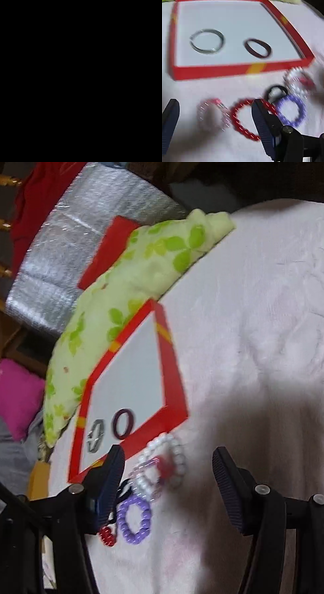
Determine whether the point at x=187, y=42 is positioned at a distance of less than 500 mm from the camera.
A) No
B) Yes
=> B
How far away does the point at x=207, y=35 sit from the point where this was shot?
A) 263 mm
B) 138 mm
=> A
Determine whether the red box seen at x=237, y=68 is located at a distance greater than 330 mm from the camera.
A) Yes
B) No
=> B
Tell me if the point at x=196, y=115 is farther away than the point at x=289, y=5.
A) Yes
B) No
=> B
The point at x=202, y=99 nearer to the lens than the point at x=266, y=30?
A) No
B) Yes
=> B
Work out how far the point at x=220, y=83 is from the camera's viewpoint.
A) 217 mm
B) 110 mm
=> A
